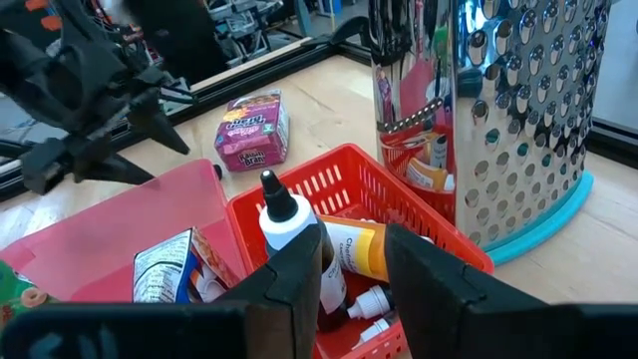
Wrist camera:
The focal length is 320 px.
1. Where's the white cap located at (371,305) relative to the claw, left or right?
right
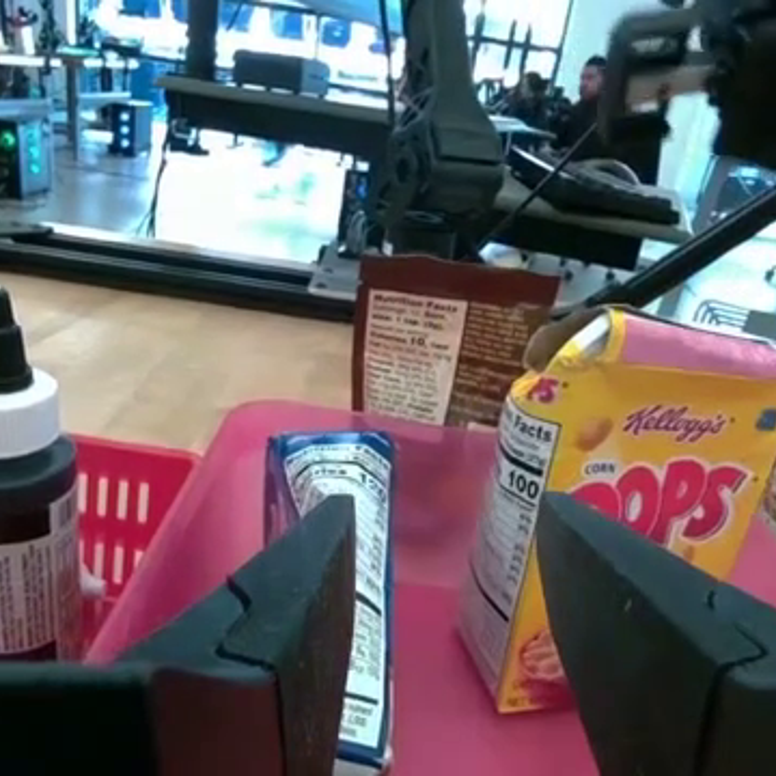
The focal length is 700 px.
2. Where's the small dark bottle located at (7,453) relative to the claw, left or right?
left
